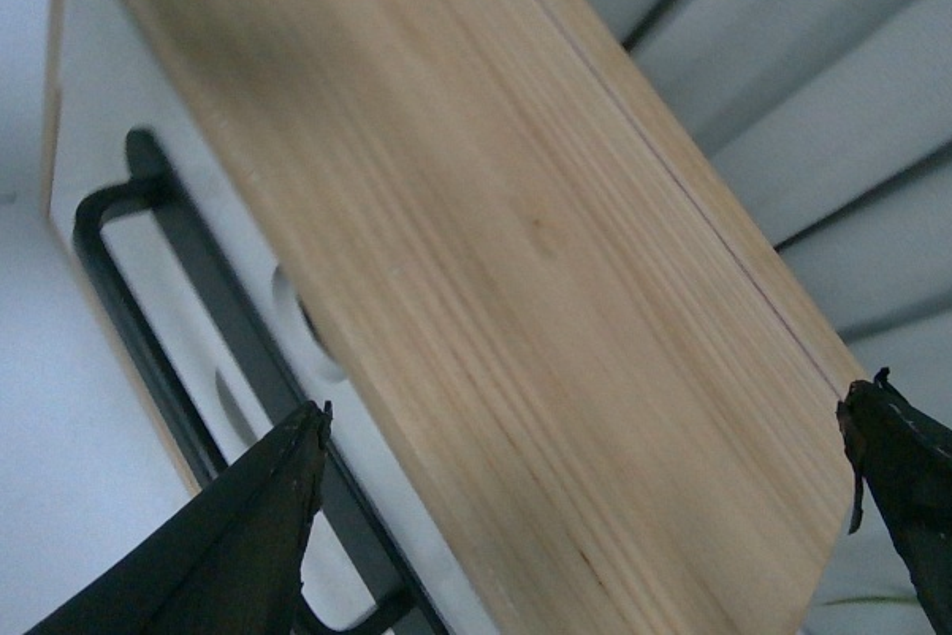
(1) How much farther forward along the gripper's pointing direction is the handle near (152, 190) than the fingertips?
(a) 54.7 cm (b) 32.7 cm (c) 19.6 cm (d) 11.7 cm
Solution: d
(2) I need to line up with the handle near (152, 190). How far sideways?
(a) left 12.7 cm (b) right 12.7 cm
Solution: a
